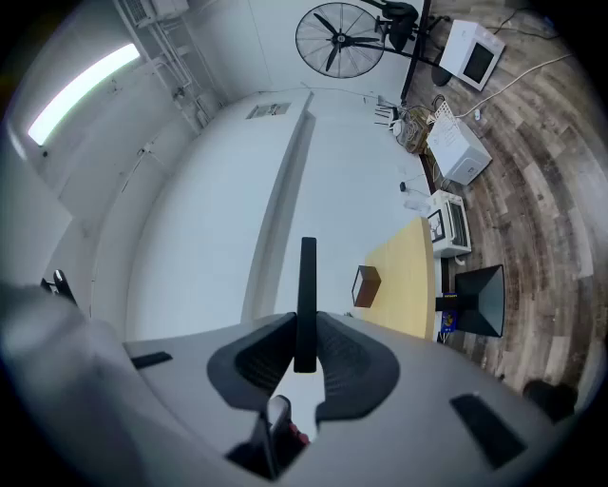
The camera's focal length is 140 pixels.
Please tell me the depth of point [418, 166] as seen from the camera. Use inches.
Its depth is about 47.0 in.
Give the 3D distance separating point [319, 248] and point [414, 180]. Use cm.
The distance is about 118.7 cm.
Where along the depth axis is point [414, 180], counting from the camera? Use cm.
About 115.1 cm.
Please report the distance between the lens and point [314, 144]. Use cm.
139.5 cm, roughly.
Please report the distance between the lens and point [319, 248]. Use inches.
Maybe 41.7 in.
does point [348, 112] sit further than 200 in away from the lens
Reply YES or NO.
NO
